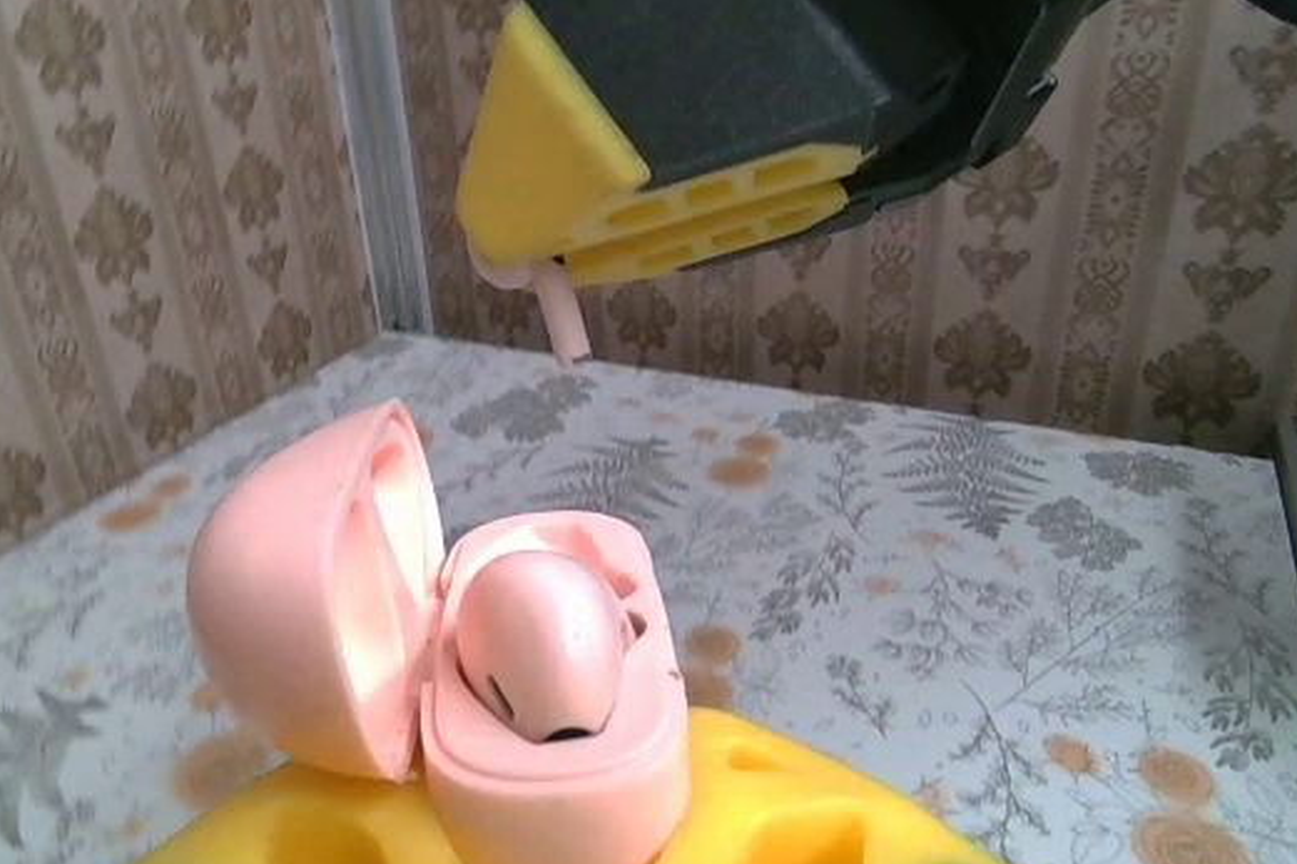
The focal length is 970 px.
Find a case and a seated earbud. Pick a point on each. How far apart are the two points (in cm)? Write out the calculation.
Case: pixel (558, 812), depth ≈ 6.3 cm
Seated earbud: pixel (546, 651), depth ≈ 6.7 cm
Offset in the image plane ≈ 1.0 cm
Depth offset = 6.7 − 6.3 = 0.4 cm
Distance = √(offset in the image plane² + depth offset²) = √(1.0² + 0.4²) = 1.1 cm
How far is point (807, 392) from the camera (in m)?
0.818
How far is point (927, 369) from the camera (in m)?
0.756
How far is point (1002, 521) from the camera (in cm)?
57.1
